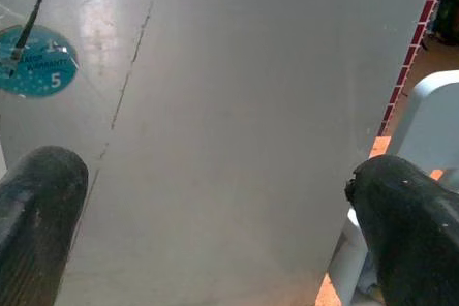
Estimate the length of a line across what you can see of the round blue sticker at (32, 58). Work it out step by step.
Real size ≈ 6.1 cm
Edges: (32, 28), (32, 96)
Size in the image = 96 - 28 = 68 px
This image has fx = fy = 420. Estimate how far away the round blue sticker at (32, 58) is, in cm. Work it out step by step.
Distance from the camera = focal length * real size / size in the image = 420 * 6.1 / 68 = 37.7 cm
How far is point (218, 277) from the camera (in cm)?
58.9
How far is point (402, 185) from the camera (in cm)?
8.4
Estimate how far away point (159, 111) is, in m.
0.413
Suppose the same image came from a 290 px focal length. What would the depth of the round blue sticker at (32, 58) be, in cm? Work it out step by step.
Distance from the camera = focal length * real size / size in the image = 290 * 6.1 / 68 = 26.0 cm
